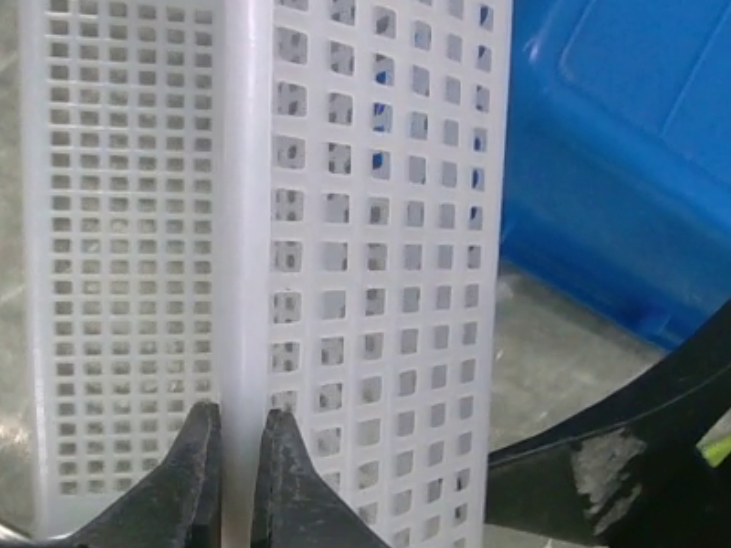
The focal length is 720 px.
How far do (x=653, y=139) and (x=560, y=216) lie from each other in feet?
0.202

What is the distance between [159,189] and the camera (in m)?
0.283

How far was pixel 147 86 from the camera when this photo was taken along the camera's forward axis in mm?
276

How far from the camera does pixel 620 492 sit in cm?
24.9

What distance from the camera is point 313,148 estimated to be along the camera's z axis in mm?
151

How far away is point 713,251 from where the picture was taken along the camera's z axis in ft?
1.074

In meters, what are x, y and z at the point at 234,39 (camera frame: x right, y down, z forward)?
(-0.025, -0.044, 0.138)

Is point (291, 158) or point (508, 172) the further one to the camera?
point (508, 172)

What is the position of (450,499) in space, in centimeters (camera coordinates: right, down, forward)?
(2.4, 6.3, 19.9)

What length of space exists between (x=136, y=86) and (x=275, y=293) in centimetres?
16.7

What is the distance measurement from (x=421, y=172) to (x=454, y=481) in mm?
86

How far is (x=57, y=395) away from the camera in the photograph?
26.9 cm

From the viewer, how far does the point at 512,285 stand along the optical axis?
17.05 inches

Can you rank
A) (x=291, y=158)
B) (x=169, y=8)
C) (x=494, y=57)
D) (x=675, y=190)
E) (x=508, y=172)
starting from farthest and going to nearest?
(x=508, y=172) → (x=675, y=190) → (x=169, y=8) → (x=494, y=57) → (x=291, y=158)

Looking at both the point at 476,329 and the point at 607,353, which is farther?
the point at 607,353

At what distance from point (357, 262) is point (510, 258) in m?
0.270

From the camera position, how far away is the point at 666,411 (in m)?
0.235
